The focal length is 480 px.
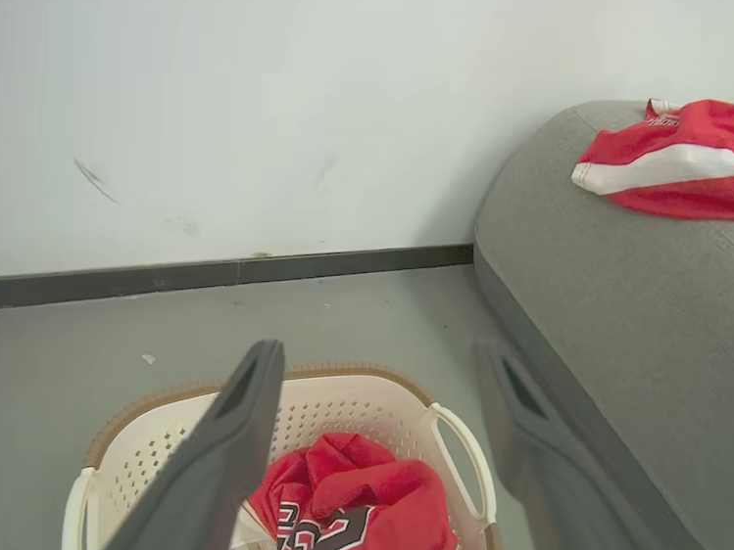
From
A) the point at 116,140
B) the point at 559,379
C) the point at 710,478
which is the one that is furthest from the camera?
the point at 559,379

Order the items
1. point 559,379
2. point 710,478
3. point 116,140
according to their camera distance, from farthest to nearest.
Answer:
point 559,379, point 116,140, point 710,478

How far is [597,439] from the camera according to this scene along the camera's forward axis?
57.0cm

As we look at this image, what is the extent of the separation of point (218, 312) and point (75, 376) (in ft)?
0.623

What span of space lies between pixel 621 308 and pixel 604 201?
0.124 m

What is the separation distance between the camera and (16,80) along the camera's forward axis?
1.467 ft

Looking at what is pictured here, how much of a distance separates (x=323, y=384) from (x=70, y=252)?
0.367 m

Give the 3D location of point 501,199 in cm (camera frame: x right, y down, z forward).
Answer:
(19.5, -10.9, 69.7)

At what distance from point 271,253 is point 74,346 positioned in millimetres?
276

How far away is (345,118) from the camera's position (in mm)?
594

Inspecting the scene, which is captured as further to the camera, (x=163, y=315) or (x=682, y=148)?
(x=163, y=315)

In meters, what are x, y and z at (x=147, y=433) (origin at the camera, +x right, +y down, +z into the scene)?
(-0.184, 0.133, 0.394)

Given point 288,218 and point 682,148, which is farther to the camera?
point 288,218

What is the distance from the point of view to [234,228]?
2.134ft

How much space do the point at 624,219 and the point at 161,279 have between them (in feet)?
1.919

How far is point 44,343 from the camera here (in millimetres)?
575

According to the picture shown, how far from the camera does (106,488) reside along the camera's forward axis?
0.346 metres

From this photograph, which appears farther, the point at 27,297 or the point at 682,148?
the point at 27,297

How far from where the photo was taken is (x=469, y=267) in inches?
35.24

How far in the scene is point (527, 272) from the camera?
0.642 metres

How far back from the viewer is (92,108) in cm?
48.7

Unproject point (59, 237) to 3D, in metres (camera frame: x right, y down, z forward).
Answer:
(-0.357, -0.043, 0.568)

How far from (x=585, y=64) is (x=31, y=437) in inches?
31.97
